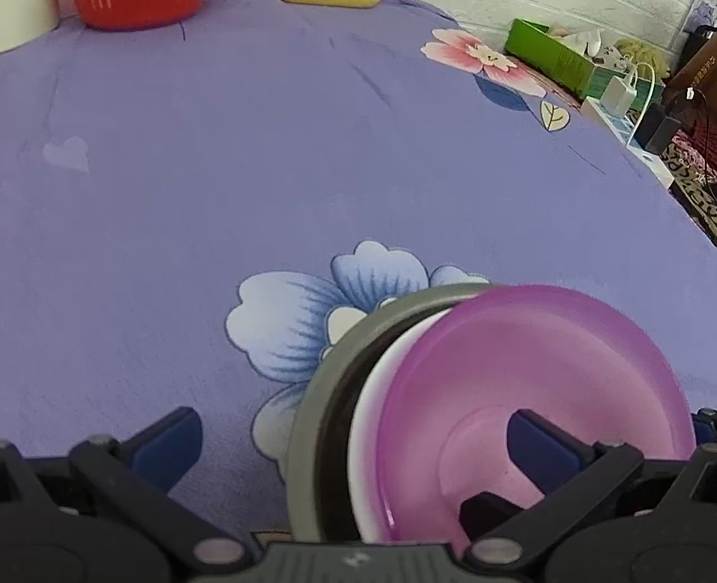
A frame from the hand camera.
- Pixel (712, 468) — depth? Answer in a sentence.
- The z-distance from the camera to pixel (712, 468) is 72 mm.
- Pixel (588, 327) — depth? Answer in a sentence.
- The z-distance from the camera to pixel (588, 327) is 144 mm.
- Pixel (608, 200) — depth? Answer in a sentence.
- The z-distance from the camera to pixel (608, 200) is 314 mm.
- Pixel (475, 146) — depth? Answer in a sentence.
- The z-distance from the camera to pixel (475, 146) is 318 mm.
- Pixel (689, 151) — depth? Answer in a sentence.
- The z-distance from the camera to pixel (689, 151) is 683 mm.
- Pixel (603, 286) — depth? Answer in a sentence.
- The z-distance from the camera to pixel (603, 286) is 248 mm.
